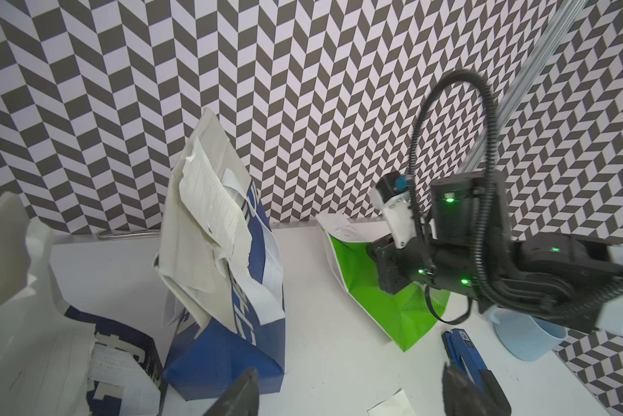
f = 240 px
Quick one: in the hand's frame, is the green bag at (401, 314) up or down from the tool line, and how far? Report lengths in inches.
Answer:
down by 7.4
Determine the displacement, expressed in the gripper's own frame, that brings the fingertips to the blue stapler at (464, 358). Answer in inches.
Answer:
right by 8.7; down by 11.3; forward by 9.2
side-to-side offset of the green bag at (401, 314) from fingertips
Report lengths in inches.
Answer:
right by 3.8
